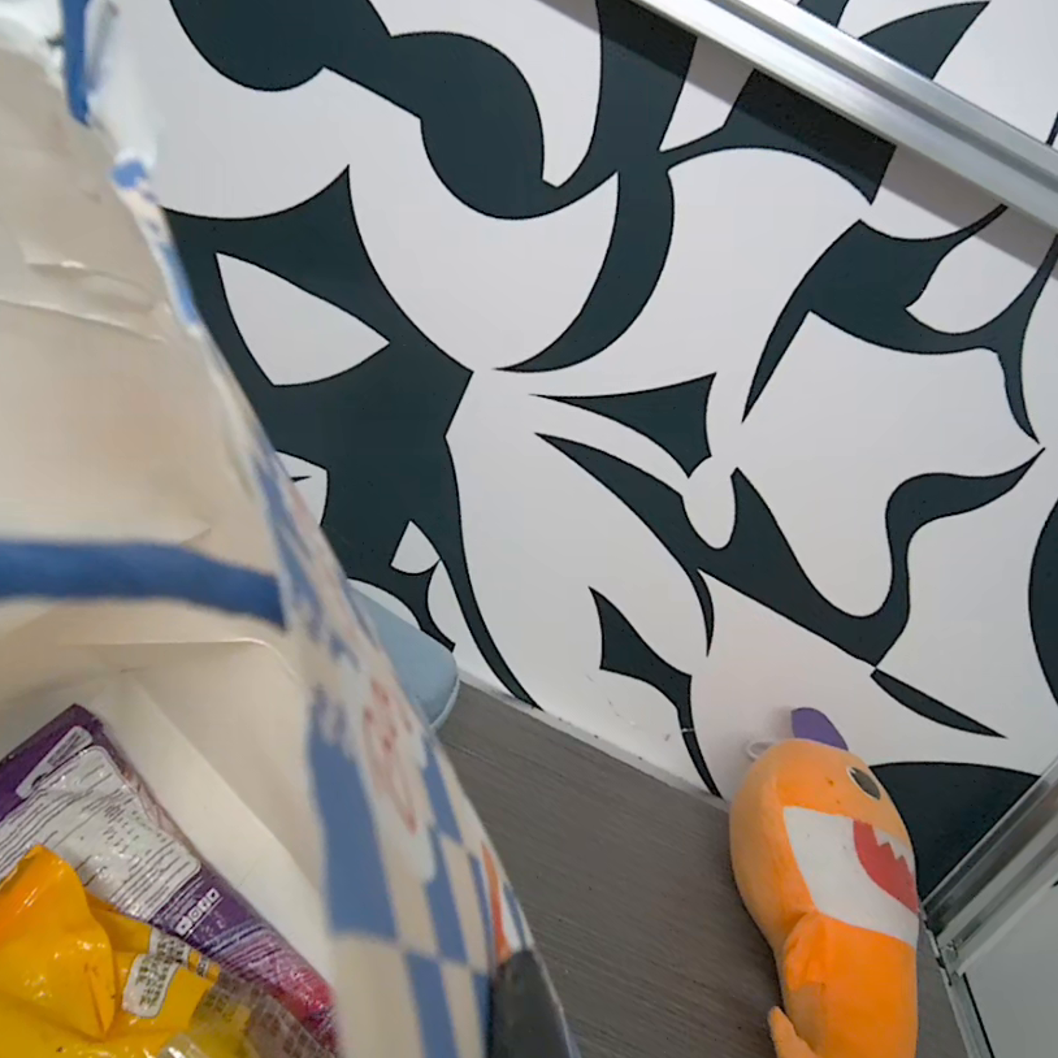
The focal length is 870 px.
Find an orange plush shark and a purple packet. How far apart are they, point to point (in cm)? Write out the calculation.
Orange plush shark: pixel (820, 851), depth ≈ 49.1 cm
Purple packet: pixel (66, 797), depth ≈ 23.6 cm
Gap in the image plane ≈ 31.3 cm
Depth gap = 49.1 − 23.6 = 25.5 cm
Distance = √(gap in the image plane² + depth gap²) = √(31.3² + 25.5²) = 40.4 cm
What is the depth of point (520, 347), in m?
0.545
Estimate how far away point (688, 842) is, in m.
0.564
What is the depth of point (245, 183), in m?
0.527
